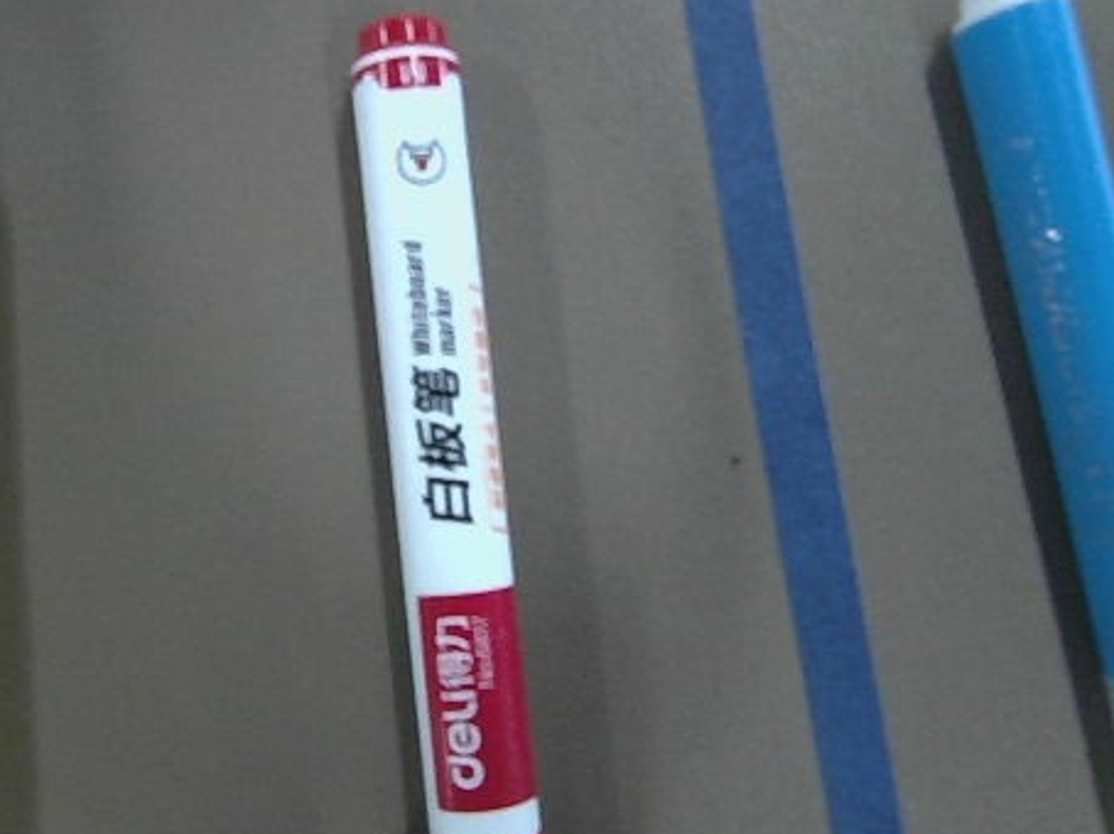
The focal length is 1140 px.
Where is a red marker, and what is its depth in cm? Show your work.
Location: (452, 526)
Edge pixels: (396, 491), (501, 479)
Span in pixels = √((501 − 396)² + (491 − 479)²) = 106 px
True span ≈ 1.4 cm
Distance = focal length × true span ÷ span in pixels = 1140 × 1.4 ÷ 106 = 15.1 cm
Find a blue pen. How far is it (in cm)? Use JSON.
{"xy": [1019, 47], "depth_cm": 15.6}
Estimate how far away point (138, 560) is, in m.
0.167
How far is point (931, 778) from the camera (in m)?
0.159
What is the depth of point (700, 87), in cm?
17.0
